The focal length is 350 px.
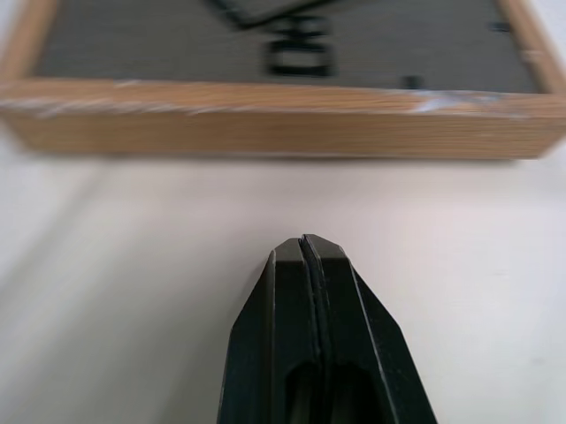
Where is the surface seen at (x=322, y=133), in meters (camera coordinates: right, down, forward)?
(0.014, -0.024, 0.108)

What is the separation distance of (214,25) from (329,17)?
41 mm

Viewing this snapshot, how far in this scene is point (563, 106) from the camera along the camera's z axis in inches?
4.33

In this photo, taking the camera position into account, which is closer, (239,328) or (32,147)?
(239,328)

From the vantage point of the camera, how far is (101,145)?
10.7 cm

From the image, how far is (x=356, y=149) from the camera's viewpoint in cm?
11.5

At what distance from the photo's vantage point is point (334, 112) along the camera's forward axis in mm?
101

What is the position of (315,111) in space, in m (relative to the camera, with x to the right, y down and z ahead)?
(0.011, -0.029, 0.100)

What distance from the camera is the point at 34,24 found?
10.7 cm

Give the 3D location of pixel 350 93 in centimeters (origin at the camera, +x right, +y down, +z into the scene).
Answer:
(2.2, -3.5, 10.4)

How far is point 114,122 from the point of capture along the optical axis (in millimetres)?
100

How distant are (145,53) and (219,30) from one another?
0.084 feet

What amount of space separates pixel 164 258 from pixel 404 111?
8.3 cm

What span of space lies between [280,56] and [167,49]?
3.6 cm

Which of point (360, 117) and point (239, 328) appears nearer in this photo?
point (239, 328)

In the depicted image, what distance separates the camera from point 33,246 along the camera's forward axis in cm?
10.3

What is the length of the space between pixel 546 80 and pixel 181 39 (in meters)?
0.123

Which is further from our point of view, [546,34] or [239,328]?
[546,34]

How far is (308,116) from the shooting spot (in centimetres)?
10.1

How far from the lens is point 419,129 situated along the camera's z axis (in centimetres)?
10.9
